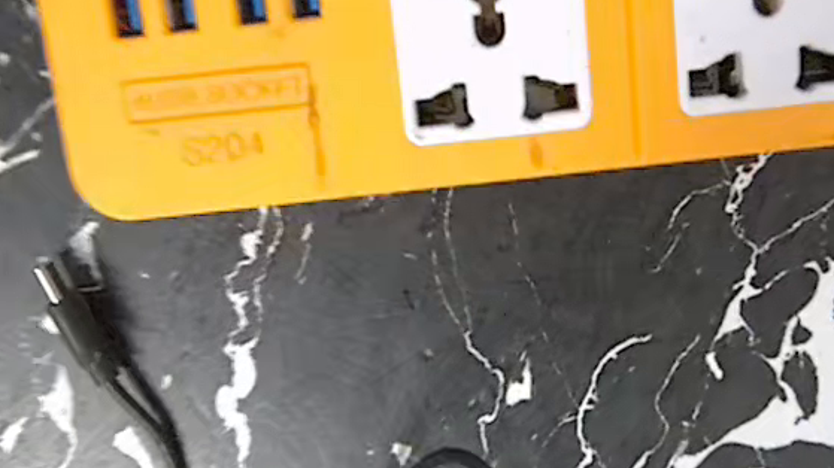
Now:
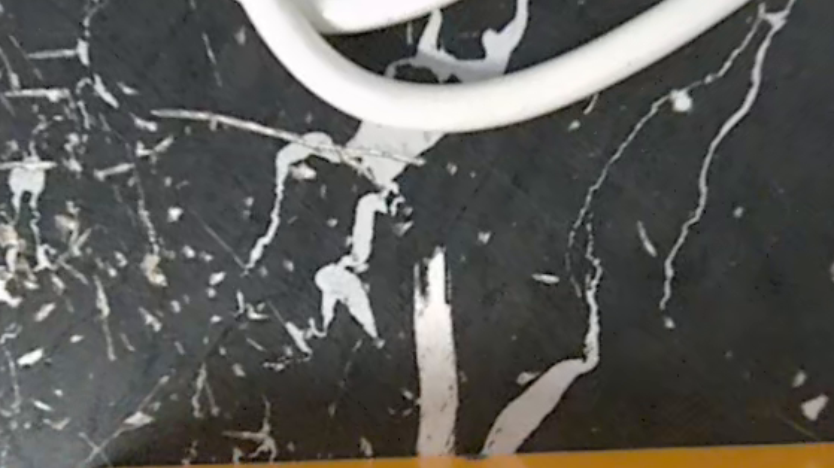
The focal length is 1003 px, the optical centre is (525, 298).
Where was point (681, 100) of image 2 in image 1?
out of view
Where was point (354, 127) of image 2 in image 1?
out of view
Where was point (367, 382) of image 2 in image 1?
out of view
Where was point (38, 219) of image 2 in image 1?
out of view
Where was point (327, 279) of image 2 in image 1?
out of view
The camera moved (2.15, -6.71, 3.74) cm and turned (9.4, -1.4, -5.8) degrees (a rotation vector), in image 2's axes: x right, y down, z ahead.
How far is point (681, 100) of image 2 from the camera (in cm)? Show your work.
Same point in image 1: out of view, so can't triangulate
Depth by eye ≈ 16.9 cm
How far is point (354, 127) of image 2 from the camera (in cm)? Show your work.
Same point in image 1: out of view, so can't triangulate
Depth by eye ≈ 17.0 cm
